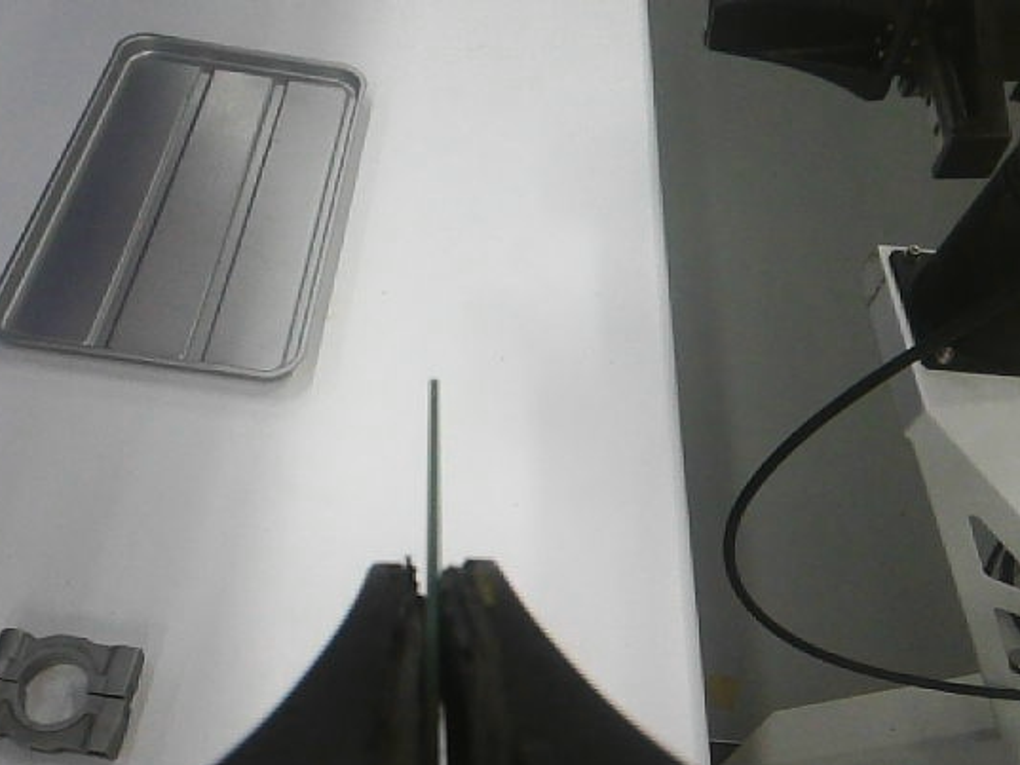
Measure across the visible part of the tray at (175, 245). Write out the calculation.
Actual span ≈ 14.7 cm
Edges: (51, 183), (337, 231)
Span in pixels = √((337 - 51)² + (231 - 183)²) = 290 px
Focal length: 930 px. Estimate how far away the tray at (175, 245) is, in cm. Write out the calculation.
Distance = focal length × actual span / span in pixels = 930 × 14.7 / 290 = 47.1 cm
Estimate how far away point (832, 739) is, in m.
0.845
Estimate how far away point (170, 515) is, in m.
0.389
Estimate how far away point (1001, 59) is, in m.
0.318
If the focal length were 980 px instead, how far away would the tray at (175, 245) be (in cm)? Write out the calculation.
Distance = focal length × actual span / span in pixels = 980 × 14.7 / 290 = 49.7 cm
